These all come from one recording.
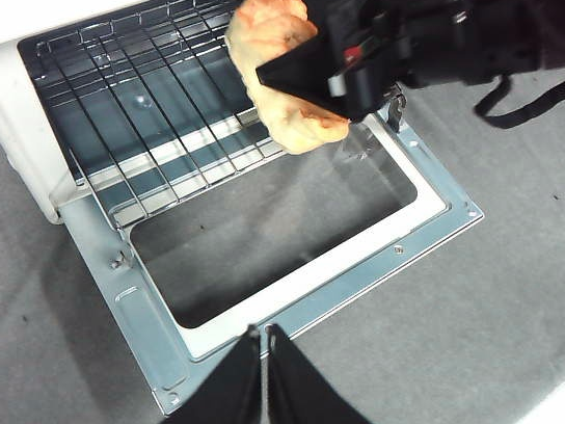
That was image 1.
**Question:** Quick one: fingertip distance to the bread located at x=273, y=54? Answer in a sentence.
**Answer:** The gap from the gripper tips to the bread located at x=273, y=54 is around 22.9cm.

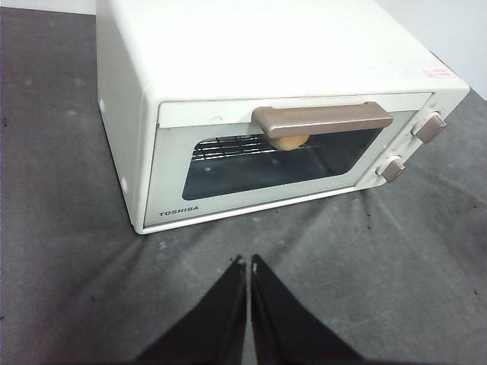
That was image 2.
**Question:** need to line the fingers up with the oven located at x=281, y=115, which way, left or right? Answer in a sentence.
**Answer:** For alignment with the oven located at x=281, y=115, the direction of travel is right.

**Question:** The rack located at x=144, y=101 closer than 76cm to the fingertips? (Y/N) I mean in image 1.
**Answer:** Y

